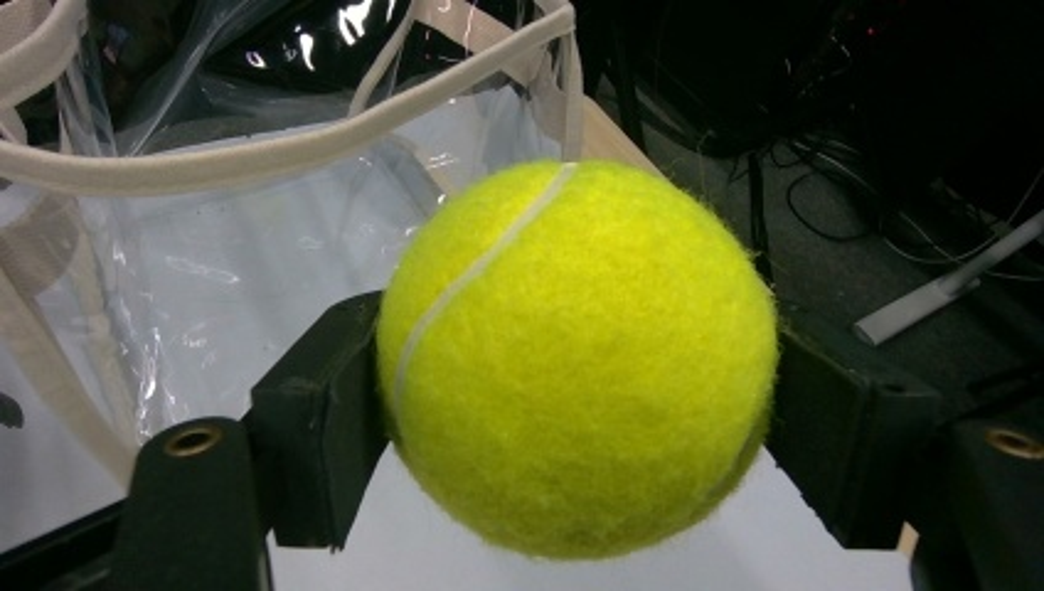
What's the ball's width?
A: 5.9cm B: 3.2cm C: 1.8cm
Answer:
A
